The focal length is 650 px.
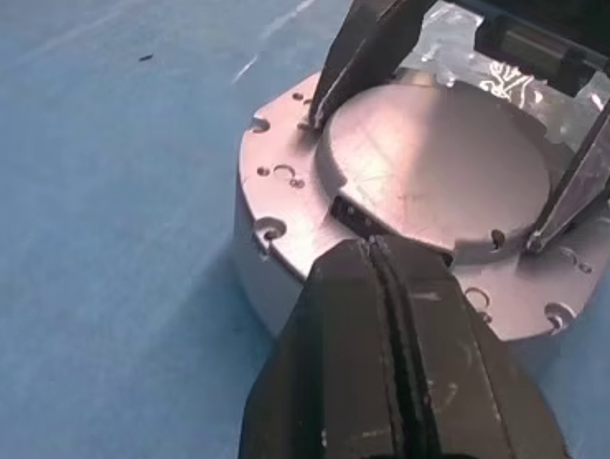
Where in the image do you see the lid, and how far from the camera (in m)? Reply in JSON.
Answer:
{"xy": [436, 157], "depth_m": 0.159}

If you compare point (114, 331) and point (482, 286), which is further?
point (114, 331)

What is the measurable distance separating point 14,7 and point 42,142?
10.9cm

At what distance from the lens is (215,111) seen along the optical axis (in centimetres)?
24.4

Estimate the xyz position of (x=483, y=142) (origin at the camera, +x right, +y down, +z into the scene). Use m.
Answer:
(0.045, -0.022, 0.165)

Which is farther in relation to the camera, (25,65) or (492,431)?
(25,65)

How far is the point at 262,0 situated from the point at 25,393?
0.233 metres

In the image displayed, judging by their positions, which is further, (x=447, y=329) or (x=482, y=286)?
(x=482, y=286)

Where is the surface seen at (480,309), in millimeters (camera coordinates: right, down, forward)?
(37, 17, 138)

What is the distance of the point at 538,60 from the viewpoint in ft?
0.636

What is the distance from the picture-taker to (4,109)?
0.232 m

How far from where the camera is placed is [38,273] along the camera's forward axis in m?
0.179

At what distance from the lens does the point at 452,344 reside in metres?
0.070

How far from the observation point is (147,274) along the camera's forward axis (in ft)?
0.599

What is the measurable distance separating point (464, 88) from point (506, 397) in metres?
0.131

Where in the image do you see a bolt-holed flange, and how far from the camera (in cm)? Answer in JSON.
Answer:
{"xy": [279, 170], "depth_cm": 16.1}

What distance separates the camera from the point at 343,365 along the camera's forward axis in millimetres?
66

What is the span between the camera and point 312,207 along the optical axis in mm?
154
